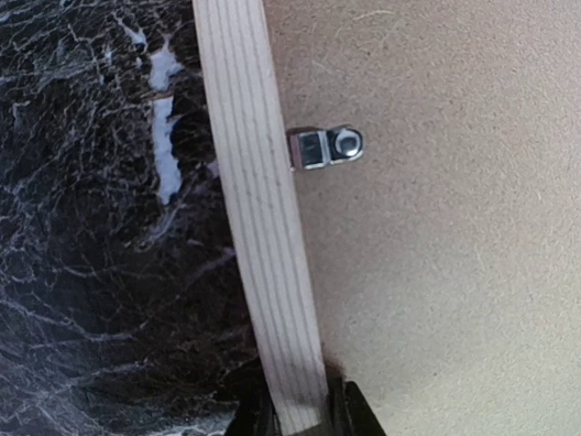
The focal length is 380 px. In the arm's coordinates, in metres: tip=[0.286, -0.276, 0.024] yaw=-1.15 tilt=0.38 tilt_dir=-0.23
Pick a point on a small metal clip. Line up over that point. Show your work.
Small metal clip: at (316, 148)
Going straight down, the gripper lands at: (297, 383)
Gap right in the picture ~ 0.006 m
Gap up in the picture ~ 0.066 m
Picture right, in the arm's axes = (cos(yaw), sin(yaw)) = (cos(-1.15), sin(-1.15)) = (0.408, -0.913)
Picture up, in the arm's axes = (-sin(yaw), cos(yaw)) = (0.913, 0.408)
Move = gap right * picture right + gap up * picture up = 0.006 * (0.408, -0.913) + 0.066 * (0.913, 0.408) = (0.063, 0.021) m
New position = tip + move = (0.286, -0.276) + (0.063, 0.021) = (0.349, -0.255) m
Distance to move = sqrt(0.063**2 + 0.021**2) = 0.066 m
Lined up before the move (within 0.02 m)? 0.066 >= 0.02, so no
